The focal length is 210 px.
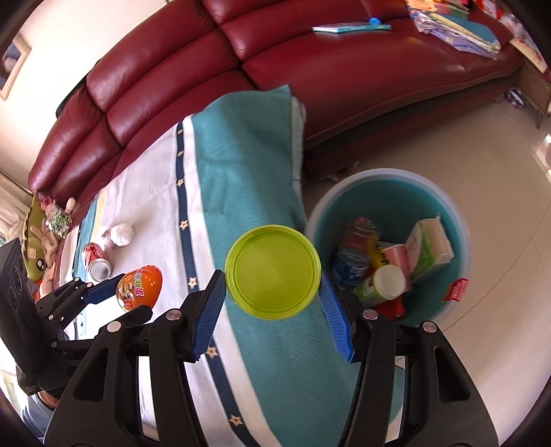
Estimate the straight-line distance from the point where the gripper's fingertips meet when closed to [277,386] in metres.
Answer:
0.128

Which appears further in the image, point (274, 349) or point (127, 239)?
point (127, 239)

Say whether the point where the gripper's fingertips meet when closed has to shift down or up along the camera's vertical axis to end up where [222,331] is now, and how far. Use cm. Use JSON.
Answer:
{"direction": "down", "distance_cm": 8.3}

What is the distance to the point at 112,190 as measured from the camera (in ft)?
1.559

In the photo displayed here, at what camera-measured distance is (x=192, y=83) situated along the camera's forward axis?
72.2 cm

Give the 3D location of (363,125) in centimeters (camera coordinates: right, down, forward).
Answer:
(24.7, -26.3, 49.5)

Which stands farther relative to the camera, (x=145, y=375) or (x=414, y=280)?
(x=414, y=280)

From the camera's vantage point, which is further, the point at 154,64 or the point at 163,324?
the point at 154,64

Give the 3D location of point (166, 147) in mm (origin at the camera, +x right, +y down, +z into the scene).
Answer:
(-244, -172, 425)

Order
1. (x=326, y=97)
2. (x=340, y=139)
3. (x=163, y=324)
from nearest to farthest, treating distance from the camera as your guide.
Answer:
(x=163, y=324), (x=326, y=97), (x=340, y=139)

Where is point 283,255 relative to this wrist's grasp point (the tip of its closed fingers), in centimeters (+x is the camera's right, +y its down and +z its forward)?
(0.5, -1.7, -0.8)

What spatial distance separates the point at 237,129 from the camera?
0.348 metres

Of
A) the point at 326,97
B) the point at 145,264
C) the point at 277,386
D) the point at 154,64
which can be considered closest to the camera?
the point at 277,386

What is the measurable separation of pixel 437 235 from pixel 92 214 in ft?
2.755

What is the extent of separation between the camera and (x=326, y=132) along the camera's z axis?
46.9cm

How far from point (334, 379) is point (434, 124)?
2.814 ft

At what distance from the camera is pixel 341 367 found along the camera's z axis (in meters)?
0.154

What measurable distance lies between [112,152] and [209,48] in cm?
69.8

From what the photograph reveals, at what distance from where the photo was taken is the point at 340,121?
1.466 feet

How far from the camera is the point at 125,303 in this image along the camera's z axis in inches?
5.78

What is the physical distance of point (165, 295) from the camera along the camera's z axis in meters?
0.252

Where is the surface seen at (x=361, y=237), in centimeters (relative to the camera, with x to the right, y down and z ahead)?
(15.0, 2.5, 33.1)

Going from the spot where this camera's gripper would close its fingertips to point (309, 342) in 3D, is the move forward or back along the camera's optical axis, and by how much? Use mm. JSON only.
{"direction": "forward", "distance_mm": 41}

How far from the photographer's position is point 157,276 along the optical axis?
0.162 metres

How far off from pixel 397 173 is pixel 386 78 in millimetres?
352

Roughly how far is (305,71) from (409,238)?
0.486 metres

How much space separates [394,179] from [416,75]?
1.411 ft
